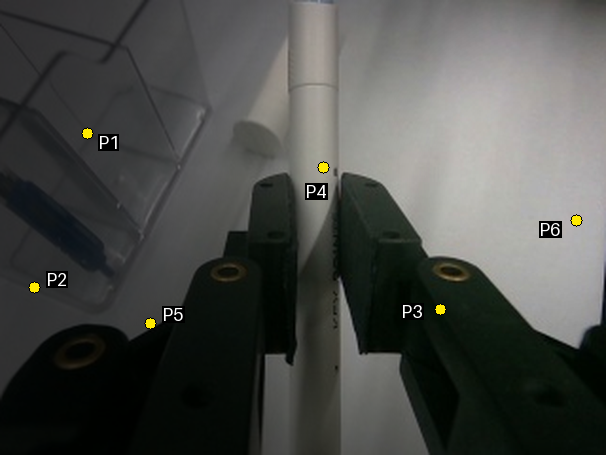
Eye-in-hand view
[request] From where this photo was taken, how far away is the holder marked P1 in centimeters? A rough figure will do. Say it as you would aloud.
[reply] Fourteen centimetres
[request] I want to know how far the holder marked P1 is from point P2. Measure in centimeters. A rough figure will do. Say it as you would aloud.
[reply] Eight centimetres
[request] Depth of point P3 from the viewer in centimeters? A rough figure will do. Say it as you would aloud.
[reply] Six centimetres
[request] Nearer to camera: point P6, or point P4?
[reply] Point P4
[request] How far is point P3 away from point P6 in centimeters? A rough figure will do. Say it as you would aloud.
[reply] Nineteen centimetres
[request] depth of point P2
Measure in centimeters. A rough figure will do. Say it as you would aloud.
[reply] Seventeen centimetres
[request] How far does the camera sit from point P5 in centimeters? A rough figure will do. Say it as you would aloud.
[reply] Nineteen centimetres
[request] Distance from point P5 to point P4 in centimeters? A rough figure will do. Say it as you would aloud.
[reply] Thirteen centimetres
